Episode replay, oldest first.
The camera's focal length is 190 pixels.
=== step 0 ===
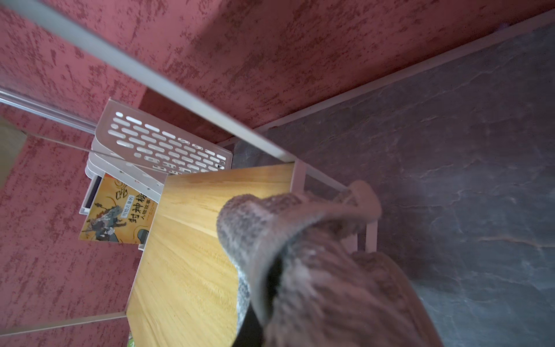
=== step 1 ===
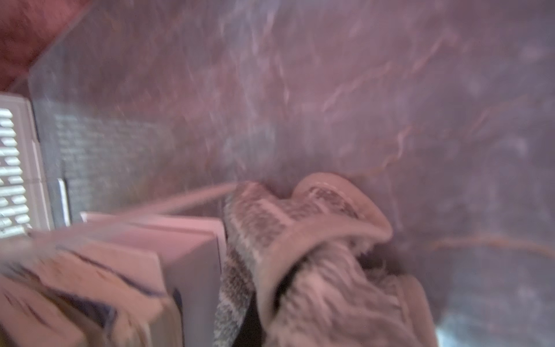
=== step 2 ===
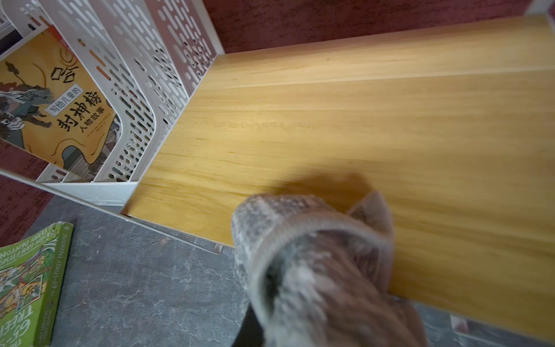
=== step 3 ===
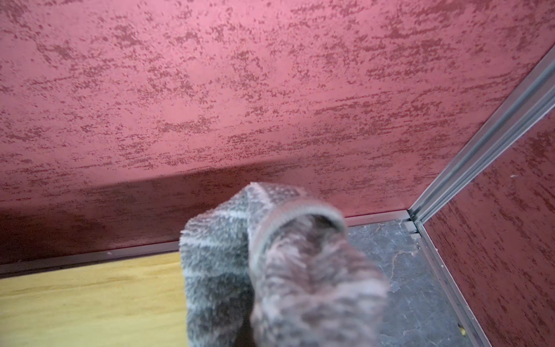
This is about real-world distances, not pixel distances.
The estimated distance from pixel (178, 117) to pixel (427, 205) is 55.0 centimetres.
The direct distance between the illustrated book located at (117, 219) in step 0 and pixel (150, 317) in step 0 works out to 37.5 centimetres.
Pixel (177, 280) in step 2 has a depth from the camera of 28.9 centimetres.
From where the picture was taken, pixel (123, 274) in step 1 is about 9.6 centimetres away.
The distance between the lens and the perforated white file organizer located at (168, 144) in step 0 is 41.6 centimetres.
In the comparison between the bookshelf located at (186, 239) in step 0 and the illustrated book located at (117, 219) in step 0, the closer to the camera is the bookshelf.
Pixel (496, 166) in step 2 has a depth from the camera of 10.1 centimetres.
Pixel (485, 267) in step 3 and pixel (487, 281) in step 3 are 2.1 centimetres apart.
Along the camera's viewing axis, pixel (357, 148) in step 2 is 12.8 centimetres out.
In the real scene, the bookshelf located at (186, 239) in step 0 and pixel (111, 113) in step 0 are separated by 30.1 centimetres, point to point.
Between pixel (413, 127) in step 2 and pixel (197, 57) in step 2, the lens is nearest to pixel (413, 127) in step 2.
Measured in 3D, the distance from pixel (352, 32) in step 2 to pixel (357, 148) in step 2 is 33.3 centimetres.
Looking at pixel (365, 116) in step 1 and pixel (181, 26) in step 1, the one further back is pixel (181, 26) in step 1.
